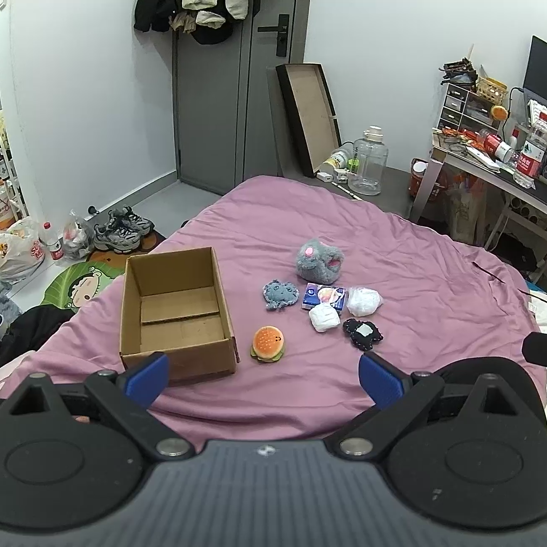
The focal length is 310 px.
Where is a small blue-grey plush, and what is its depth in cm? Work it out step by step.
Pixel: (279, 293)
Edges: (263, 298), (297, 288)
Size in the image = √((297 − 263)² + (298 − 288)²) = 35 px
True size ≈ 6.4 cm
Depth = focal length × true size ÷ size in the image = 310 × 6.4 ÷ 35 = 56.7 cm
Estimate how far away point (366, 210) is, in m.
0.80
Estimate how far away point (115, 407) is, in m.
0.07
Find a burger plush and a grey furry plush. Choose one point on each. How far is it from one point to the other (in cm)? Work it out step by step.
Burger plush: at (267, 344), depth ≈ 46.8 cm
Grey furry plush: at (319, 264), depth ≈ 56.1 cm
Difference in the image plane ≈ 15.7 cm
Depth difference = 56.1 − 46.8 = 9.3 cm
Distance = √(difference in the image plane² + depth difference²) = √(15.7² + 9.3²) = 18.2 cm
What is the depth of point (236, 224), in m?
0.72
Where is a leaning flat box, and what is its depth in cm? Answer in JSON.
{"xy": [306, 118], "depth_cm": 100.0}
